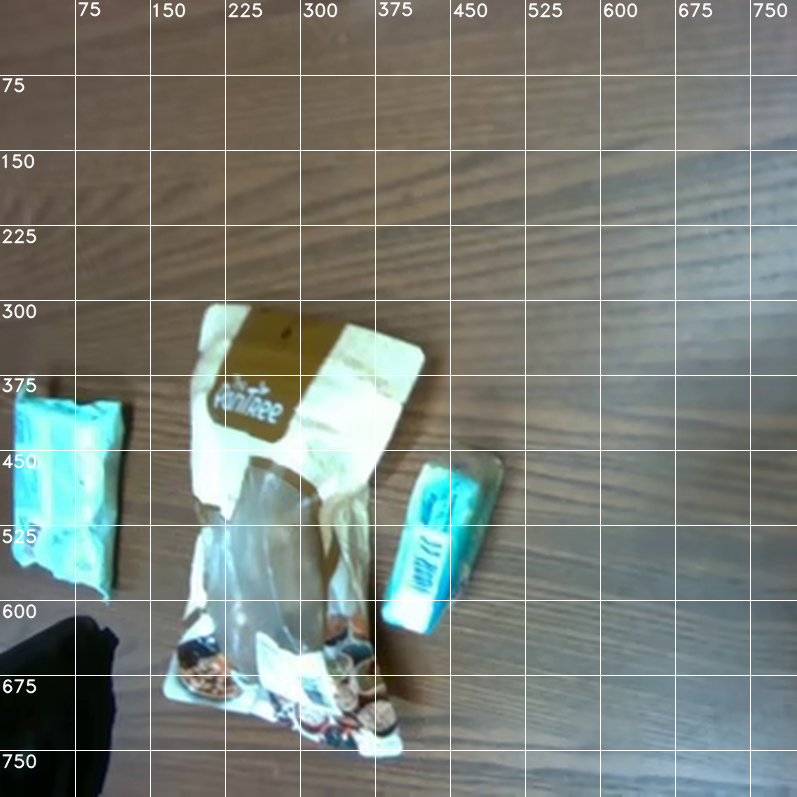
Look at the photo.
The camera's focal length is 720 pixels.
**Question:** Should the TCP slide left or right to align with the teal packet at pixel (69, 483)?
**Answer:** Left

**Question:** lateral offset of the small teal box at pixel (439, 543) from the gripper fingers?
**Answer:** 0.9 inches left

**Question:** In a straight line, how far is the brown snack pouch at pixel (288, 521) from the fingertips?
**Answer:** Around 10.4 inches

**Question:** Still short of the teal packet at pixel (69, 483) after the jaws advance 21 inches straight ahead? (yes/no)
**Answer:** No

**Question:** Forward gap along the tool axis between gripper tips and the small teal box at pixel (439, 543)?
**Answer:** Around 7.1 inches

